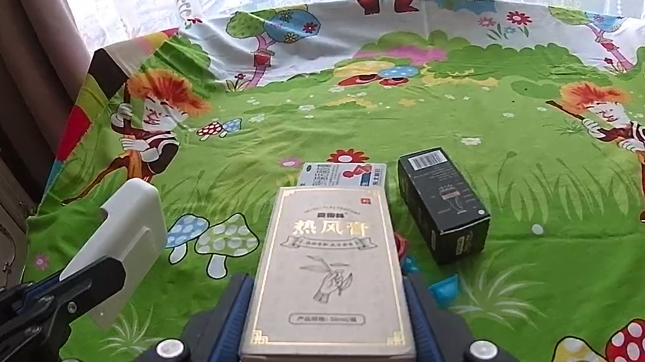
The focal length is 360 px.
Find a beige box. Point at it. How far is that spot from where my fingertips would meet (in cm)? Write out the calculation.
Where the fingertips would meet: pixel (331, 284), depth ≈ 12.9 cm
Beige box: pixel (328, 345), depth ≈ 9.2 cm
Ahead = object depth - fingertip depth = 9.2 - 12.9 = -3.7 cm
Right of the fingertips ≈ -0.1 cm
Down from the fingertips ≈ 0.7 cm
Total distance = sqrt(ahead^2 + right^2 + down^2) = sqrt((-3.7)^2 + (-0.1)^2 + 0.7^2) = 3.8 cm
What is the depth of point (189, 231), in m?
0.312
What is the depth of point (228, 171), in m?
0.368
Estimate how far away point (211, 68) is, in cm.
53.6
